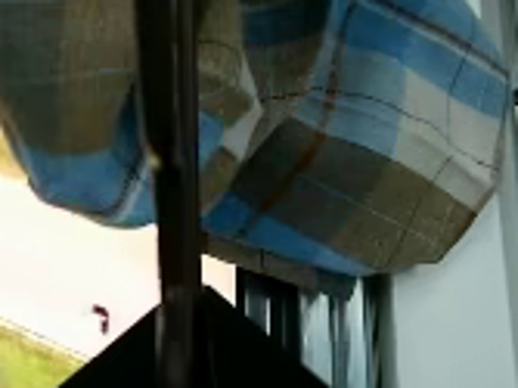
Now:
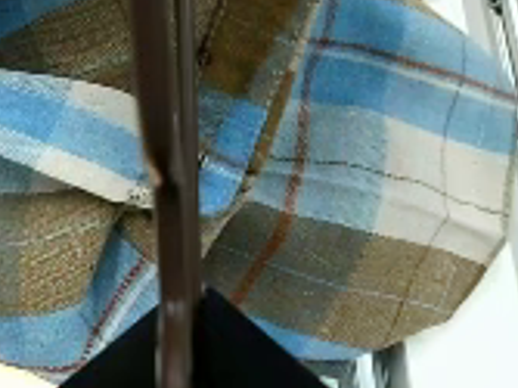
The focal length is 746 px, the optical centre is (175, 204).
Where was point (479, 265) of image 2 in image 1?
[470, 211]
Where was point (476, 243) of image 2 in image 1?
[469, 187]
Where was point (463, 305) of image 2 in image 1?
[454, 248]
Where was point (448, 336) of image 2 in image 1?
[439, 272]
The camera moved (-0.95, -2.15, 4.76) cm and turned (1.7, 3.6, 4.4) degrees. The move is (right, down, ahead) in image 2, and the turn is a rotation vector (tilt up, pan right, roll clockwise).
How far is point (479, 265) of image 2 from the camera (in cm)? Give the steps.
Match in image 1: (470, 211)
Lens distortion: small
With the camera's turn undone = (470, 211) rotated by (-1.7, -3.6, -4.4) degrees = (418, 212)
Shift in x = 418 - 479 = -61 px
Pixels from centre = 418 - 175 = 243 px
Depth = (focal length * move right - pixels from centre * move ahead) / shift = (746 * (-0.95) - 243 * 4.76) / (-61) = (-708.7 - 1156.68) / (-61) = -1865.38 / (-61) = 30.6 cm
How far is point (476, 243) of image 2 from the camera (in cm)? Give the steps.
Match in image 1: (469, 187)
Lens distortion: small
With the camera's turn undone = (469, 187) rotated by (-1.7, -3.6, -4.4) degrees = (415, 189)
Shift in x = 415 - 476 = -61 px
Pixels from centre = 415 - 175 = 240 px
Depth = (focal length * move right - pixels from centre * move ahead) / shift = (746 * (-0.95) - 240 * 4.76) / (-61) = (-708.7 - 1142.4) / (-61) = -1851.1 / (-61) = 30.3 cm
